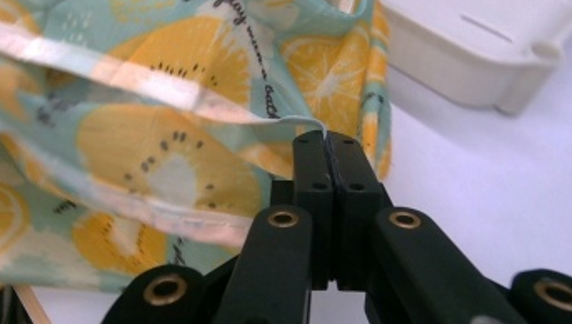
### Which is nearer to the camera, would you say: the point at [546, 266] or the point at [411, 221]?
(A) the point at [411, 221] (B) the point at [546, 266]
(A)

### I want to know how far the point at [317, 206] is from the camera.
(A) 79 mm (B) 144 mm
(A)

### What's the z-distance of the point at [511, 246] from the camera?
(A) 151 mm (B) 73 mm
(A)

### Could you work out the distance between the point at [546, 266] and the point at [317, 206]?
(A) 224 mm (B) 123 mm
(B)

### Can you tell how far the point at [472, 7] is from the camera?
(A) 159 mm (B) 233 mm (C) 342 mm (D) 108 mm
(B)

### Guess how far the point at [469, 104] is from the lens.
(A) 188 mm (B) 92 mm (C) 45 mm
(A)

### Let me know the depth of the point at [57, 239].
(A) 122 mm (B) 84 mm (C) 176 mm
(A)

